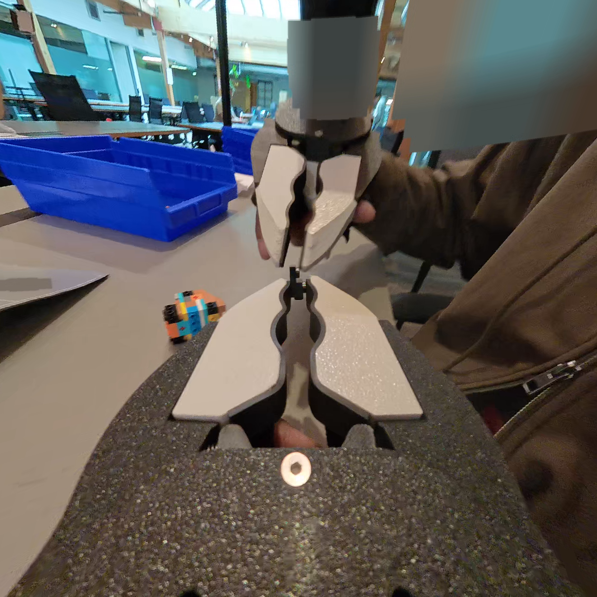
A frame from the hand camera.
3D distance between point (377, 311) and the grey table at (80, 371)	28.5 centimeters.
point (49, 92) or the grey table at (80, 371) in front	The grey table at (80, 371).
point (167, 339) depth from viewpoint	23.0 centimeters.
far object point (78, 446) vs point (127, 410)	Point (78, 446).
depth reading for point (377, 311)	29.7 centimeters.
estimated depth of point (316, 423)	18.1 centimeters.
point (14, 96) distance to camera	369.3 centimeters.
